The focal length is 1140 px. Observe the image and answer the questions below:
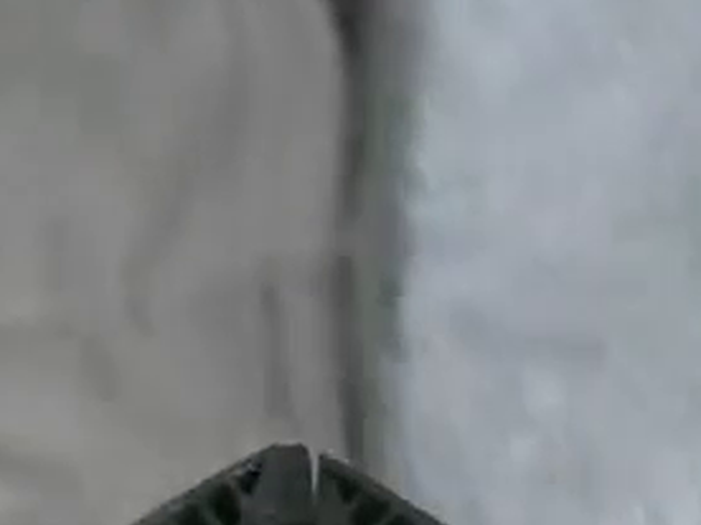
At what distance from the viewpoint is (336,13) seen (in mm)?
206

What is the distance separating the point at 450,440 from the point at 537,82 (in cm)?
7.4

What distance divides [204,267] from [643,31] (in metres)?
0.093

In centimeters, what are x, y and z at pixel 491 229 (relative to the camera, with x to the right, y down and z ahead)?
(2.7, -0.6, 21.8)

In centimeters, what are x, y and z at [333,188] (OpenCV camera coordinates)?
(-0.3, -1.4, 21.6)

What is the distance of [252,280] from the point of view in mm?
222

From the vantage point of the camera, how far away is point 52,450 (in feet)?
0.769

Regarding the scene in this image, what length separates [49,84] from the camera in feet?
0.697

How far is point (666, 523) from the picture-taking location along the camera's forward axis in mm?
237

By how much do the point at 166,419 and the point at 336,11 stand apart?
88 millimetres

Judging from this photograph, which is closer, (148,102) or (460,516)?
(148,102)

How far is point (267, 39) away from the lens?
0.208m

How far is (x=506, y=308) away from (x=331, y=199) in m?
0.041

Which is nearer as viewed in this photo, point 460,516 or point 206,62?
point 206,62

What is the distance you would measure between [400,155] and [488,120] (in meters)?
0.018

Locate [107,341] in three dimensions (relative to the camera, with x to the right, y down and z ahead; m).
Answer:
(-0.048, 0.016, 0.227)

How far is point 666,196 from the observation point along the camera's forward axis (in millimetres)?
215

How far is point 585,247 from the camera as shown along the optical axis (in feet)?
0.718

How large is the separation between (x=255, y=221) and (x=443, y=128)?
0.040 m

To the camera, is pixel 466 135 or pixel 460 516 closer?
pixel 466 135

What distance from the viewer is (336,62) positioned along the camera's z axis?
209 mm
